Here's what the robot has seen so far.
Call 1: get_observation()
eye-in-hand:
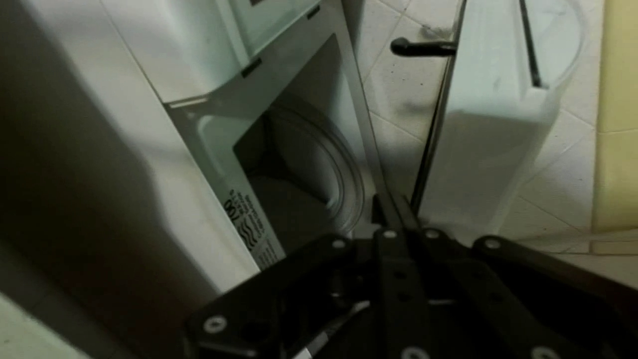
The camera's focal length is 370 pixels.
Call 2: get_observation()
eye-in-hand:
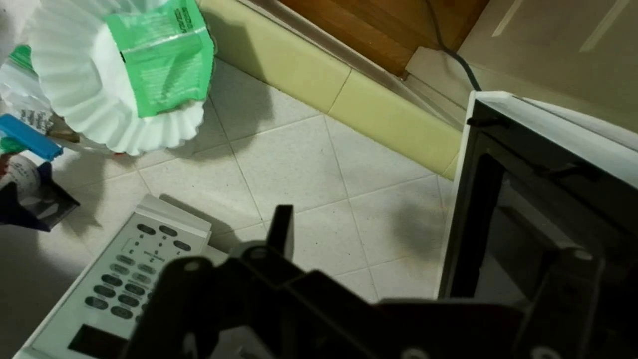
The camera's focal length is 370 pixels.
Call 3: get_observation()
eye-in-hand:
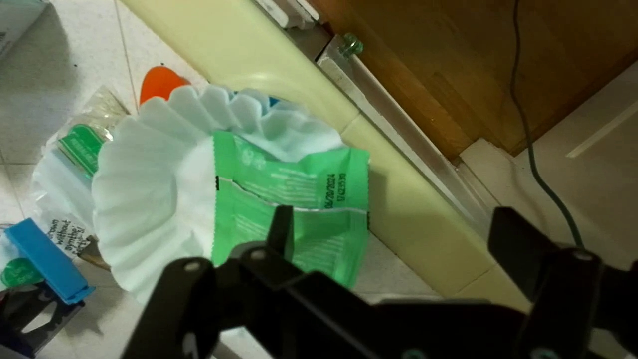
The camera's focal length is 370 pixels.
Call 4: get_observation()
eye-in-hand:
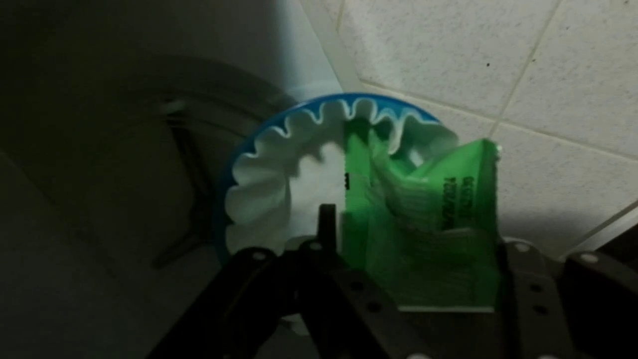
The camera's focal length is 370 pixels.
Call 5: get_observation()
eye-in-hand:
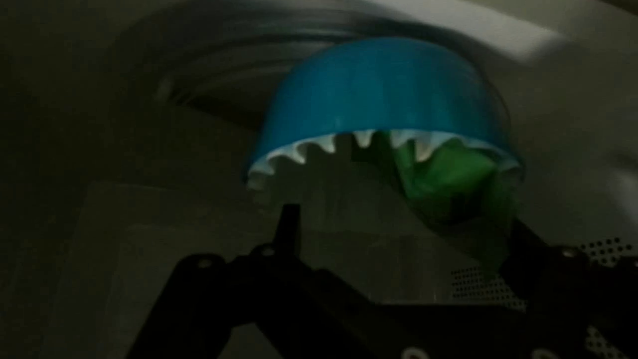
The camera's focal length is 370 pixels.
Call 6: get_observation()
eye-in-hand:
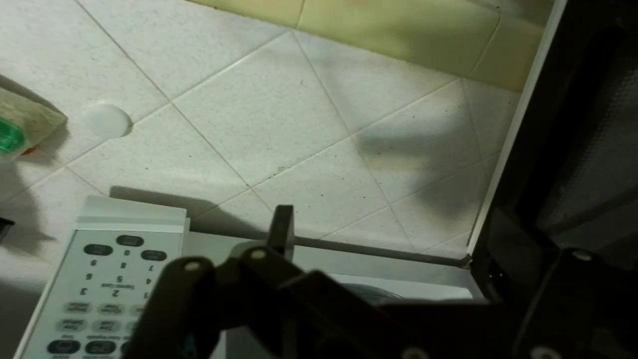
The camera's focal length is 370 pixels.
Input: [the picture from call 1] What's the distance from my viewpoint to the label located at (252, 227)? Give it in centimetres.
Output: It's 21.0 centimeters away.
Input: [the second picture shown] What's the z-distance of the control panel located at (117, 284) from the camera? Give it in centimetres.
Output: 28.9 centimeters, roughly.
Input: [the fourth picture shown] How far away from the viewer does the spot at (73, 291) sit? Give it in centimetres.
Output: 29.3 centimeters or so.
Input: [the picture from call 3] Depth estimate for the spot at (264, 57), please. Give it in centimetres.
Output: Close to 22.4 centimeters.
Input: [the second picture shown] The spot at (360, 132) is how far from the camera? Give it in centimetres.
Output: I'd say 40.4 centimeters.
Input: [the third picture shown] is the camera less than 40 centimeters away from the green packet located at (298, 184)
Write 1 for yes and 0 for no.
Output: 1
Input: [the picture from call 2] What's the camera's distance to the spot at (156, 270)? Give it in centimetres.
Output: Estimated at 32.2 centimeters.
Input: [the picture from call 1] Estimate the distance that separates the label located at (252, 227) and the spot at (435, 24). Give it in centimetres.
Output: That's roughly 26.1 centimeters.
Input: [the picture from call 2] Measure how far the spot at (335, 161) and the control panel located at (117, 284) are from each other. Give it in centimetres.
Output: Estimated: 24.3 centimeters.
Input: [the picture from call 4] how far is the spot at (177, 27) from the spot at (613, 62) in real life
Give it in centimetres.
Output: Approximately 23.1 centimeters.
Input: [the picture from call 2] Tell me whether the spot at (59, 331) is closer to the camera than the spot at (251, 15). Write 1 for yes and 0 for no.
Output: 1
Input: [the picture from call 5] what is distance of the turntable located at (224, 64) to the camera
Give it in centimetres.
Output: That's 17.4 centimeters.
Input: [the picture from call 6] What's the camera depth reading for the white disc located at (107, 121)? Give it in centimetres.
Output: I'd estimate 28.3 centimeters.
